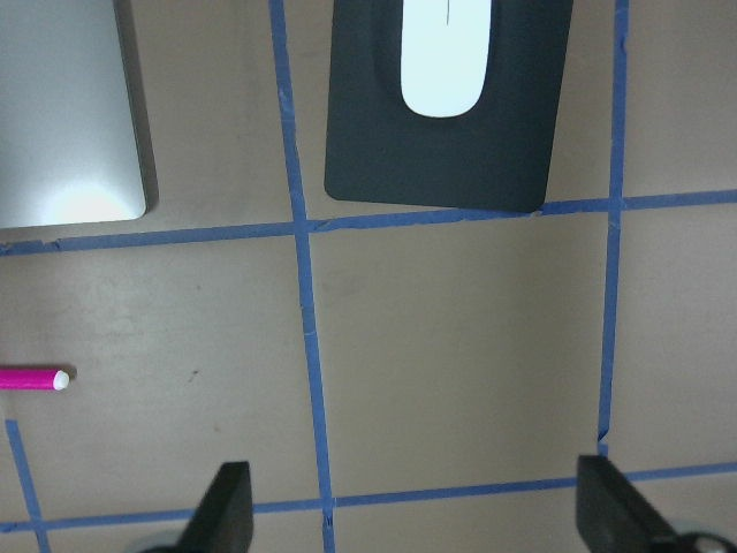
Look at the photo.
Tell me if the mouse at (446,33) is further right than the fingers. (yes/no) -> yes
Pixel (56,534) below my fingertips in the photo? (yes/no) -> yes
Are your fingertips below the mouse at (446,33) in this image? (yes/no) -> yes
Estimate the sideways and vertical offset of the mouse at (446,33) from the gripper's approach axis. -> right: 1.4 in; up: 7.8 in
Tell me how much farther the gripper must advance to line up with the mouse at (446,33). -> about 8.5 in
